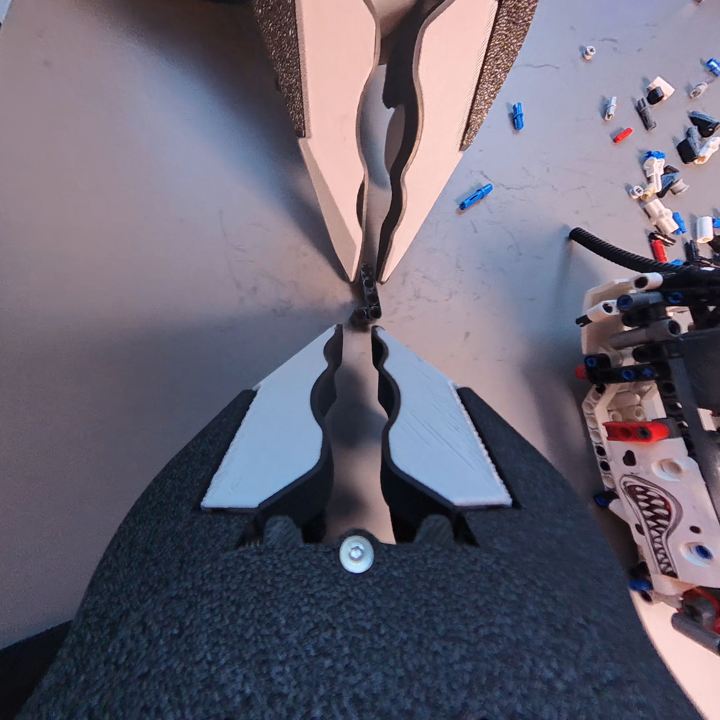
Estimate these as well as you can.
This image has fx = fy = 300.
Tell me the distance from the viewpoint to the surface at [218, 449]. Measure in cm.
about 7.5 cm
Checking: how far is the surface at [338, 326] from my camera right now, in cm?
about 14.3 cm
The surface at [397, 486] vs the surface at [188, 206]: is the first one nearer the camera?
yes
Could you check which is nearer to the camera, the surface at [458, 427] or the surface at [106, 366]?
the surface at [458, 427]
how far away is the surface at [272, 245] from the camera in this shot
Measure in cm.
about 15.7 cm
